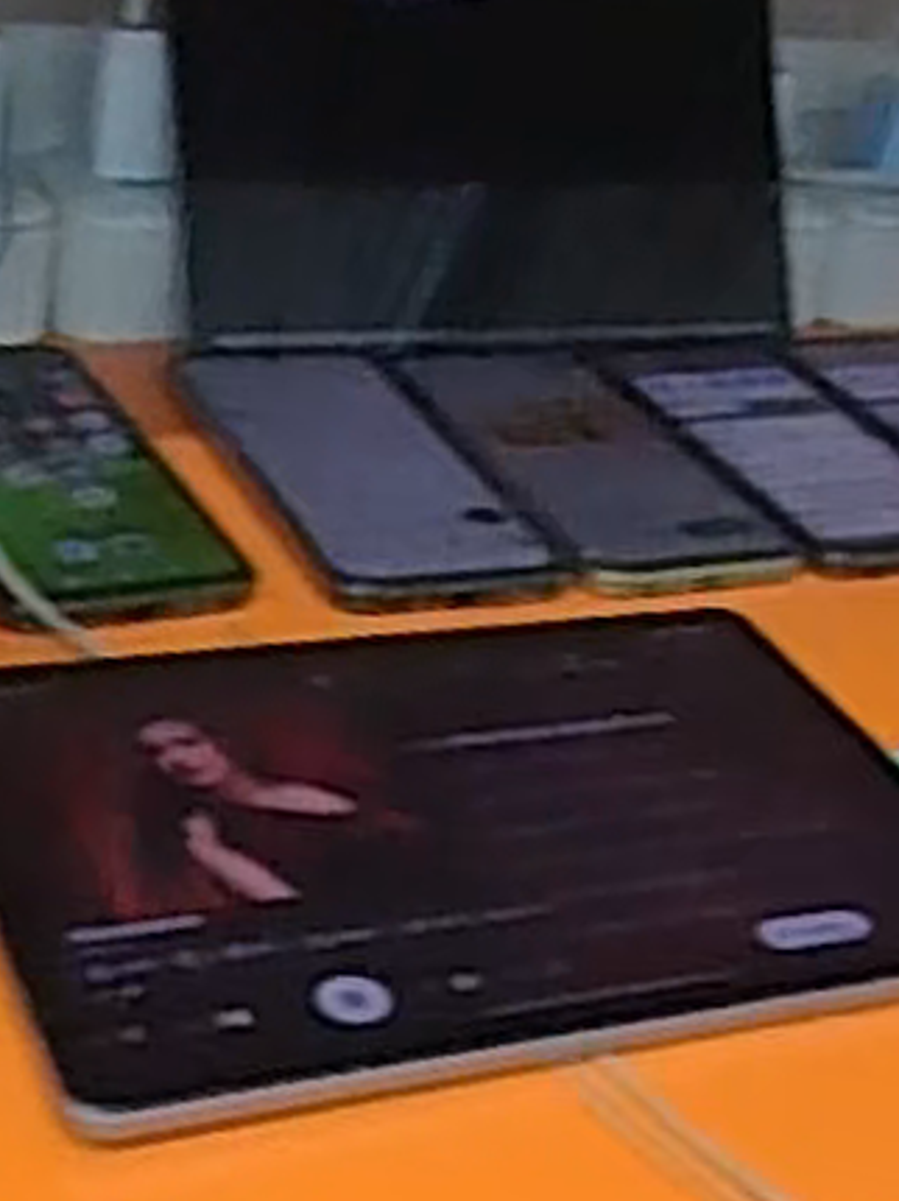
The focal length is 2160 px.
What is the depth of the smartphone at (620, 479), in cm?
72.6
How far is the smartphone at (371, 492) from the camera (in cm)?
69.3
